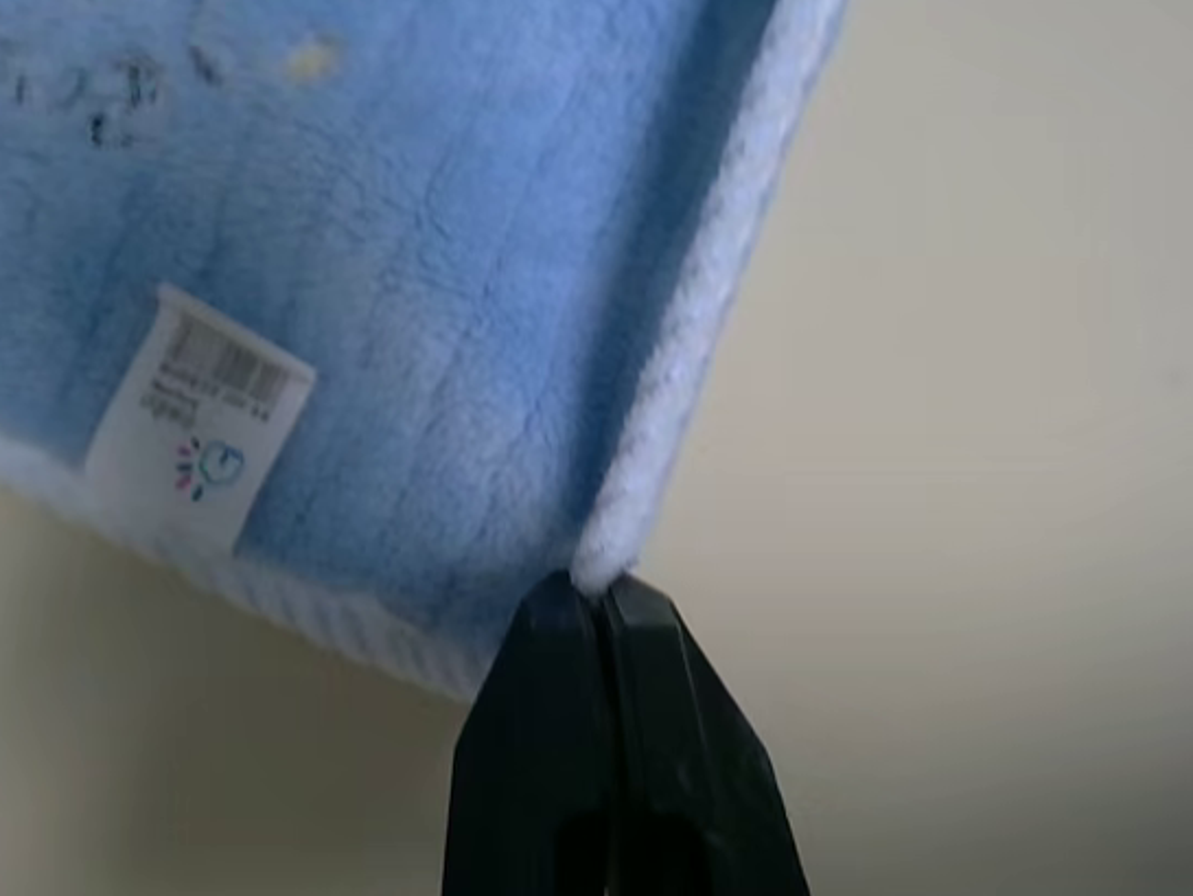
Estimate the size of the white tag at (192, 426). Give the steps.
Real size: about 3.0 cm
Edge pixels: (141, 531), (242, 326)
Apparent size = sqrt((242 - 141)^2 + (531 - 326)^2) = 229 px
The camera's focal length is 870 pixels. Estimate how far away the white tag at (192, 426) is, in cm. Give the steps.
Depth = focal length * real size / apparent size = 870 * 3.0 / 229 = 11.4 cm
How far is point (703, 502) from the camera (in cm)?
14.2
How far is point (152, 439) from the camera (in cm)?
11.4
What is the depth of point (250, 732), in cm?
13.8
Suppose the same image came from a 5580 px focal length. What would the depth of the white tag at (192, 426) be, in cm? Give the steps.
Depth = focal length * real size / apparent size = 5580 * 3.0 / 229 = 73.1 cm
